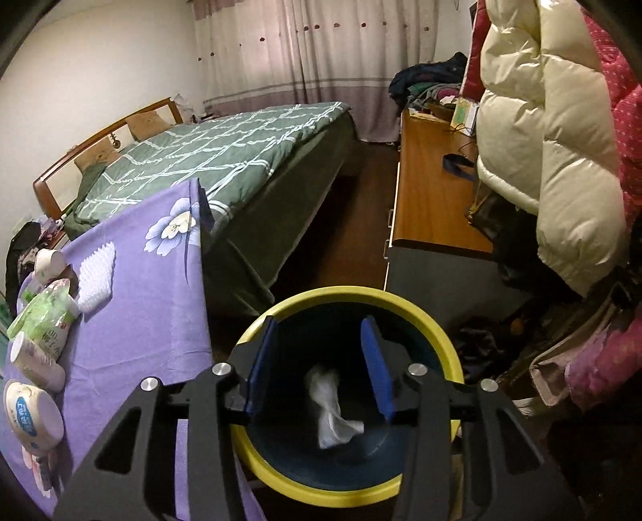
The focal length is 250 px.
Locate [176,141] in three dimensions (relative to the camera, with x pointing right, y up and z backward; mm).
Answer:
(-1291, 1096, -1776)

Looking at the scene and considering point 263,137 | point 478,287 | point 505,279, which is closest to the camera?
point 505,279

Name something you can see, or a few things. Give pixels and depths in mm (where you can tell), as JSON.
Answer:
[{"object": "crumpled white tissue", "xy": [331, 409]}, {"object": "yellow-rimmed dark round bin", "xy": [415, 311], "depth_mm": 250}]

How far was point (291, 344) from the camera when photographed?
290 mm

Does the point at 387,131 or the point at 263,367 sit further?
the point at 387,131

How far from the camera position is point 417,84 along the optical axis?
58.04 inches

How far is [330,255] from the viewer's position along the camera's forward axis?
1392mm

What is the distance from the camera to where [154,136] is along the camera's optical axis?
183.4 cm

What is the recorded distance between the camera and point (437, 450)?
0.041 metres

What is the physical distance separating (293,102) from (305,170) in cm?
201.9

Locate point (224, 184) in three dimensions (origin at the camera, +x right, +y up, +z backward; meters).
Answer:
(-0.327, 0.268, -0.784)

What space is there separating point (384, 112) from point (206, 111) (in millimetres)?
2412

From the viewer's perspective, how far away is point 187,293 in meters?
0.244

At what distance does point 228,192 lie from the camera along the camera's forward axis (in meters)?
0.739

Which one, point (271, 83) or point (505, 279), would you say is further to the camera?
point (271, 83)

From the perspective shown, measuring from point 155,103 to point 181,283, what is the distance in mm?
3057

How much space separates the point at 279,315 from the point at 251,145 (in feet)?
3.557

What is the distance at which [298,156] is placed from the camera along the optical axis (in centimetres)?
106.2
